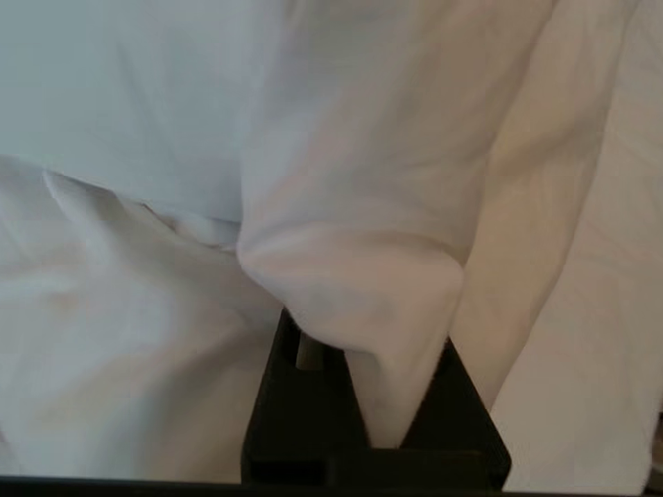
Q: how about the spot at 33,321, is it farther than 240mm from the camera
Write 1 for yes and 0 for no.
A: 0
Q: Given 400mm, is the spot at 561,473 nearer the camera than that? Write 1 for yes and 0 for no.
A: 1
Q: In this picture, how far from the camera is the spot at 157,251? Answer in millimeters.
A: Roughly 149mm from the viewpoint.
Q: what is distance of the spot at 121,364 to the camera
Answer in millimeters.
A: Close to 142mm.
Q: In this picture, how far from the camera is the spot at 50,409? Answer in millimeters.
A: Roughly 139mm.
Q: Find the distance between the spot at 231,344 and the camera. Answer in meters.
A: That's 0.144m.
